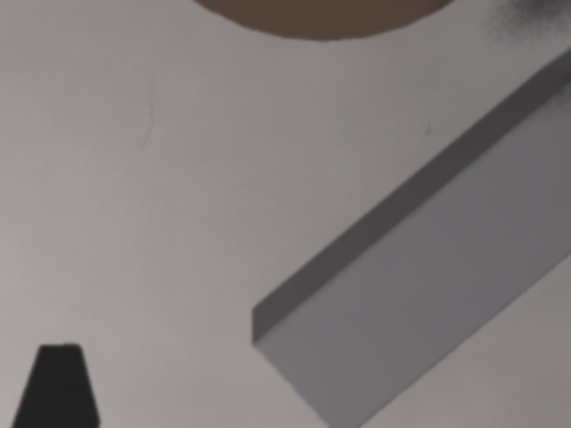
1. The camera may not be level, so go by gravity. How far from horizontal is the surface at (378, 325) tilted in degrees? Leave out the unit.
0
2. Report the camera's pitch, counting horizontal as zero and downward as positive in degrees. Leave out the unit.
79
